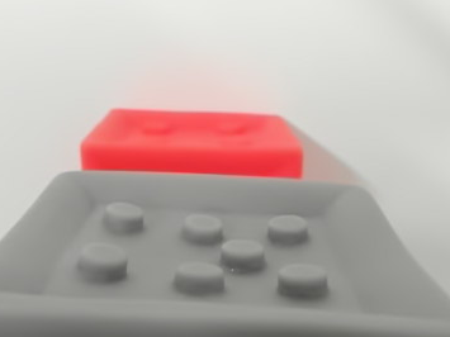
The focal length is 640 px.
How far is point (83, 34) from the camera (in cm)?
19.2
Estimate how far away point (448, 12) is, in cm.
19.2
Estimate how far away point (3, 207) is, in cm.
20.8
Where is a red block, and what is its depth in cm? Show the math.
Location: (135, 139)
Edges: (85, 138), (301, 147)
Apparent size = √((301 - 85)² + (147 - 138)²) = 216 px
Real size ≈ 5.2 cm
Depth = focal length × real size / apparent size = 640 × 5.2 / 216 = 15.4 cm
